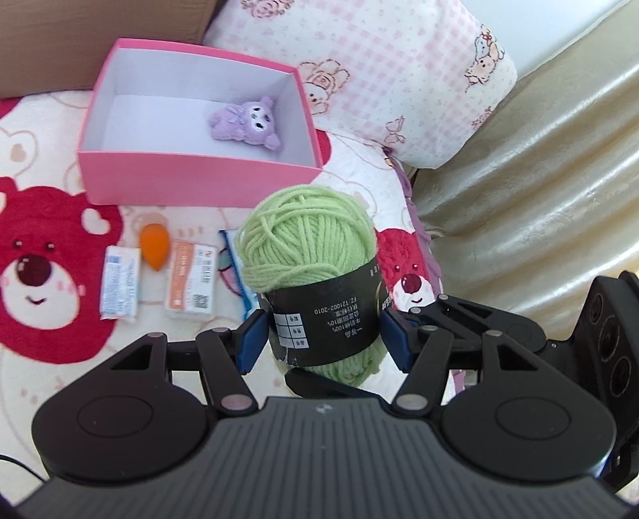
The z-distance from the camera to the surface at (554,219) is 0.567 metres.
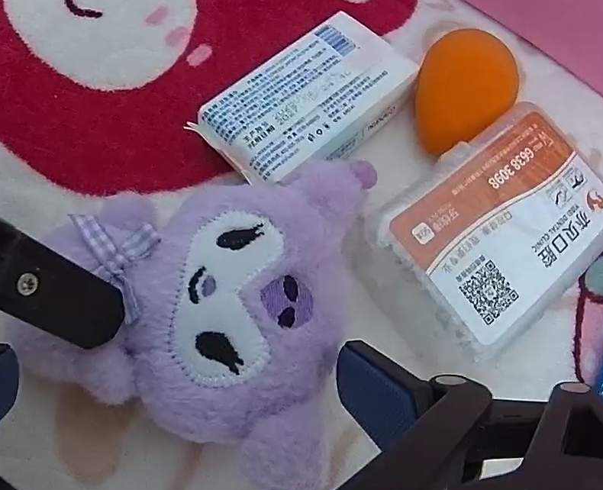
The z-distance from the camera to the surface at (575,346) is 0.190 metres.
